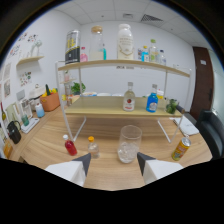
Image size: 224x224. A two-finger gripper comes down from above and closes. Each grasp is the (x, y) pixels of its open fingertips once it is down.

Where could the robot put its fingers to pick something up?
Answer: [[63, 144], [72, 140]]

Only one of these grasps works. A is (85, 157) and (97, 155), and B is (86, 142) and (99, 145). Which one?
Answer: B

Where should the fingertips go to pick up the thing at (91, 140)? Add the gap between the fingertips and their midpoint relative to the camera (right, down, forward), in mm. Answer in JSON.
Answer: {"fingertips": [[86, 145], [97, 143]], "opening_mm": 38, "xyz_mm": [-68, 110, 283]}

